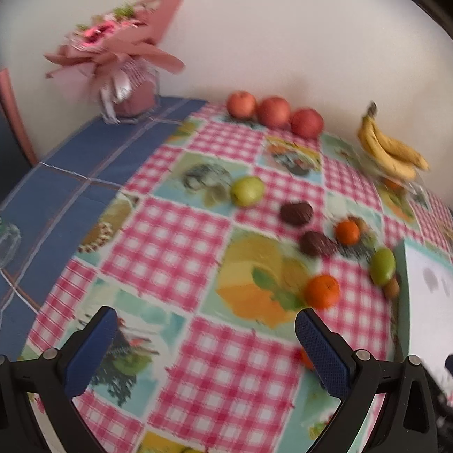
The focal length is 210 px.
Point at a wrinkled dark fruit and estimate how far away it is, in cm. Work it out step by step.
Pixel: (297, 214)
Endpoints: (296, 202), (296, 226)
Size in pixels = 226 - 202 = 24 px
Physical size ≈ 3.0 cm
Distance = focal length × physical size / size in pixels = 210 × 3.0 / 24 = 26.2 cm
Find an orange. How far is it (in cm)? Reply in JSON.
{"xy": [322, 293], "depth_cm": 18.6}
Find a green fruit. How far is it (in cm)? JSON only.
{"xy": [382, 265], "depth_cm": 20.1}
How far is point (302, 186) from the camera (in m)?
0.300
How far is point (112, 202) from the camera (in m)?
0.281
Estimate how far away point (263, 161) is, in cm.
32.7
